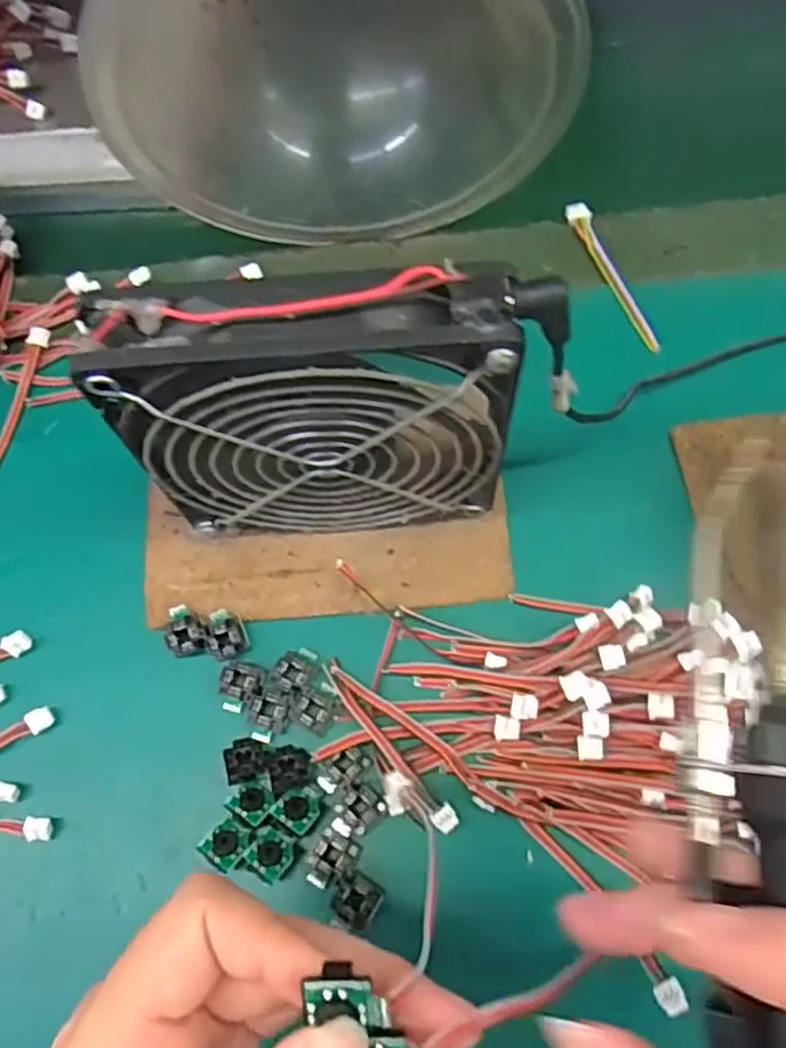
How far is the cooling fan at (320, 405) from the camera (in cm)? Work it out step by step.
Endpoints: (72, 383), (523, 354)
Actual size ≈ 14.8 cm
Apparent size = √((523 - 72)² + (383 - 354)²) = 452 px
Focal length ≈ 740 px
Distance = focal length · actual size / apparent size = 740 · 14.8 / 452 = 24.2 cm
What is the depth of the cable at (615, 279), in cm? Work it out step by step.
Endpoints: (571, 204), (660, 350)
Actual size ≈ 7.8 cm
Apparent size = √((660 - 571)² + (350 - 204)²) = 171 px
Distance = focal length · actual size / apparent size = 740 · 7.8 / 171 = 33.8 cm
